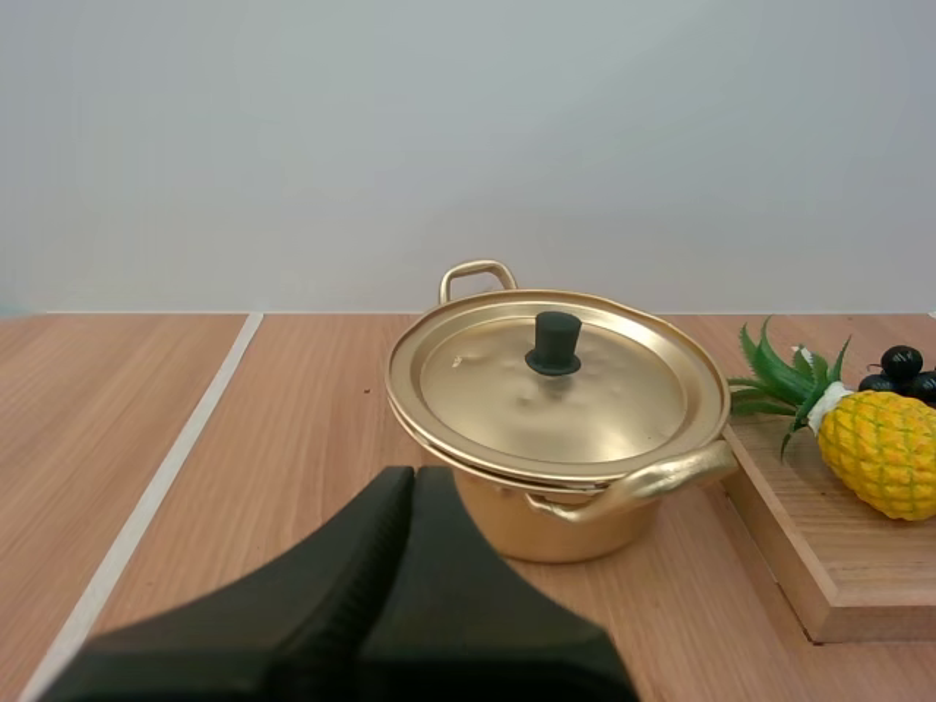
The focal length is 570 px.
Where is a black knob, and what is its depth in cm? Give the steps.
Pixel: (553, 344)
Opposite edges: (552, 376), (554, 312)
Size in the image = √((554 − 552)² + (376 − 312)²) = 64 px
Real size ≈ 3.2 cm
Distance from the camera = focal length × real size / size in the image = 570 × 3.2 / 64 = 28.5 cm
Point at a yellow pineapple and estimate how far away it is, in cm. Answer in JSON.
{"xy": [878, 446], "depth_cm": 27.4}
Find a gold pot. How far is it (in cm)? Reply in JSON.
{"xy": [563, 424], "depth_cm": 25.1}
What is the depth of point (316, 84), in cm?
39.7
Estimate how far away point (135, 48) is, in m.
0.380
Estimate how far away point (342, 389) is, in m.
0.394
